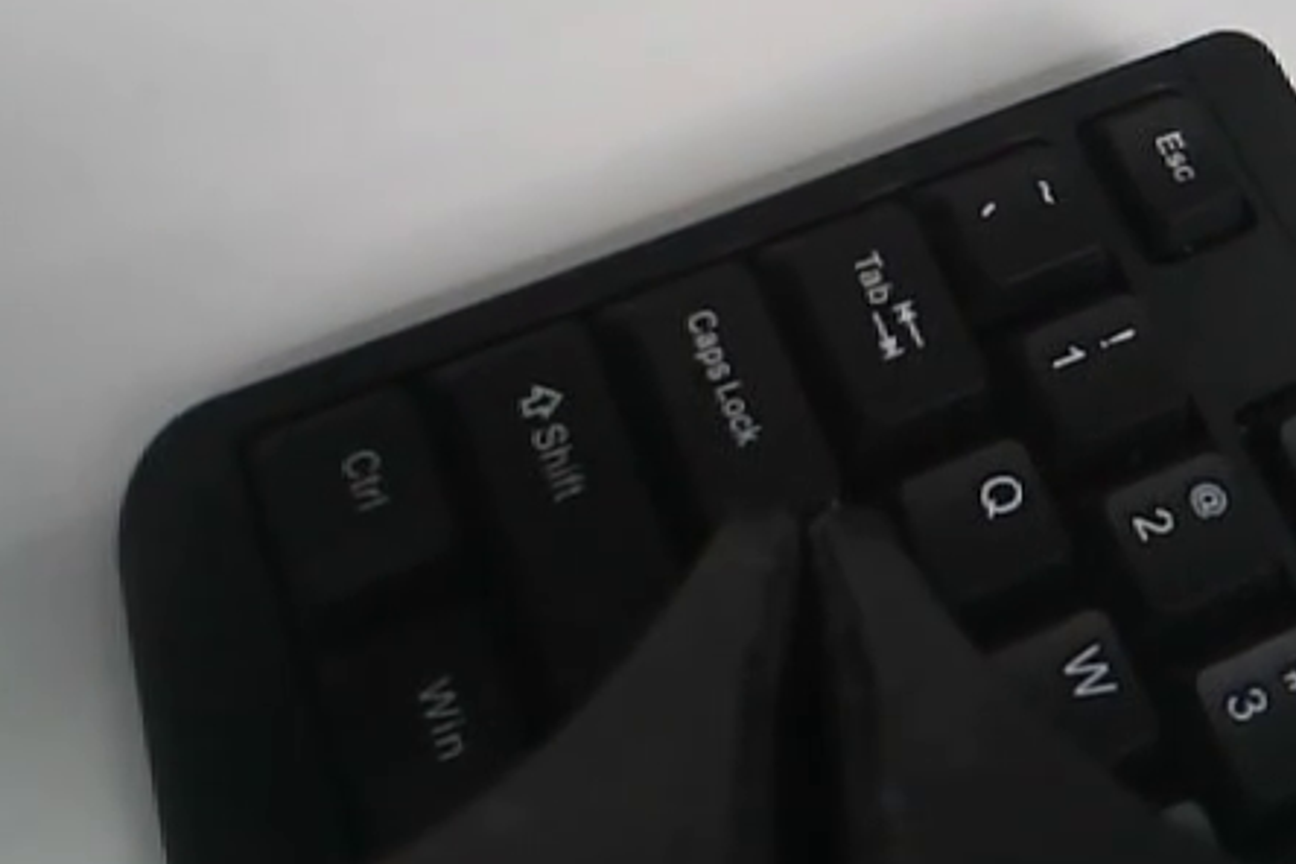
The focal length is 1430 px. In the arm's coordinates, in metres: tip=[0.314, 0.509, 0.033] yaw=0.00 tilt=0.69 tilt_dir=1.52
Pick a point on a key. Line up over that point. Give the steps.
Key: pixel (348, 480)
Going straight down, the gripper lands at: (773, 707)
Offset right in the picture ≈ -0.045 m
Offset up in the picture ≈ 0.021 m
Picture right, in the arm's axes = (cos(yaw), sin(yaw)) = (cos(0.00), sin(0.00)) = (1.000, 0.000)
Picture up, in the arm's axes = (-sin(yaw), cos(yaw)) = (0.000, 1.000)
Move = offset right × picture right + offset up × picture up = -0.045 × (1.000, 0.000) + 0.021 × (0.000, 1.000) = (-0.045, 0.021) m
Goal = tip + move = (0.314, 0.509) + (-0.045, 0.021) = (0.269, 0.530) m
Length of the move = √((-0.045)² + 0.021²) = 0.050 m
Lined up before the move (within 0.02 m)? 0.050 ≥ 0.02, so no
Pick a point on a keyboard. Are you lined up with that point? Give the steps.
Keyboard: pixel (1107, 334)
Going straight down, the gripper lands at: (773, 707)
Offset right in the picture ≈ 0.034 m
Offset up in the picture ≈ 0.038 m
Picture right, in the arm's axes = (cos(yaw), sin(yaw)) = (cos(0.00), sin(0.00)) = (1.000, 0.000)
Picture up, in the arm's axes = (-sin(yaw), cos(yaw)) = (0.000, 1.000)
Move = offset right × picture right + offset up × picture up = 0.034 × (1.000, 0.000) + 0.038 × (0.000, 1.000) = (0.034, 0.038) m
Goal = tip + move = (0.314, 0.509) + (0.034, 0.038) = (0.348, 0.547) m
Length of the move = √(0.034² + 0.038²) = 0.051 m
Lined up (within 0.02 m)? 0.051 ≥ 0.02, so no
